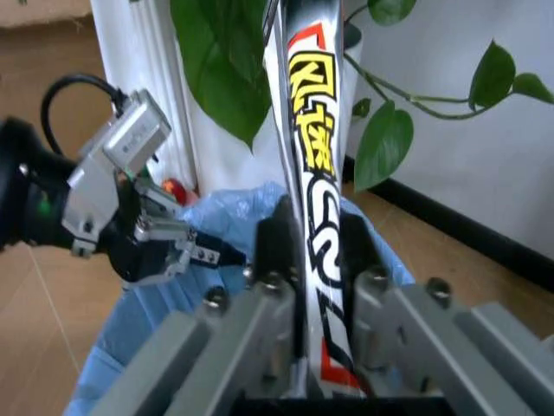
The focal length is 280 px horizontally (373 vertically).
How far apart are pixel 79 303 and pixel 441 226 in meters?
0.968

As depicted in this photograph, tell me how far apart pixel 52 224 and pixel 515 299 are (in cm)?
87.1

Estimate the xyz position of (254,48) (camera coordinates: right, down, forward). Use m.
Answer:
(-0.021, -0.126, 0.289)

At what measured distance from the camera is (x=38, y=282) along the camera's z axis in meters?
0.701

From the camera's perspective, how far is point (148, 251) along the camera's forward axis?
0.207 m

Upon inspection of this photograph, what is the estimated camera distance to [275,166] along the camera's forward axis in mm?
505

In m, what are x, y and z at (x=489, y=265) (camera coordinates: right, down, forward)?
(0.558, 0.107, 0.723)

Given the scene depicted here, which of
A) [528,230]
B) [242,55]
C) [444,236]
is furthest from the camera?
[444,236]

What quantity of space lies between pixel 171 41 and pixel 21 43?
1.257 ft

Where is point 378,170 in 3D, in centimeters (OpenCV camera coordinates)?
(12.9, -3.7, 34.7)

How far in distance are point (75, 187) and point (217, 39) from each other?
221 millimetres

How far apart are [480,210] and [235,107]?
0.708 meters

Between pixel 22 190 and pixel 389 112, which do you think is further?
pixel 389 112

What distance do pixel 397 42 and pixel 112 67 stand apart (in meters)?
0.756

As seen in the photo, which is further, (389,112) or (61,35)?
(61,35)

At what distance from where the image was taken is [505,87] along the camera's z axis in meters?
0.351

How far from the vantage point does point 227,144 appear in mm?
504

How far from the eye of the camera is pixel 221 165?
21.10 inches

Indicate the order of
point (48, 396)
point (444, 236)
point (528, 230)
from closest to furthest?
point (48, 396) → point (528, 230) → point (444, 236)

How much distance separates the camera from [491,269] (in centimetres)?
71.7

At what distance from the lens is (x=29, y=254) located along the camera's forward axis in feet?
2.501

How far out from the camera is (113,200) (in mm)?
191

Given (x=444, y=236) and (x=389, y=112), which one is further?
(x=444, y=236)
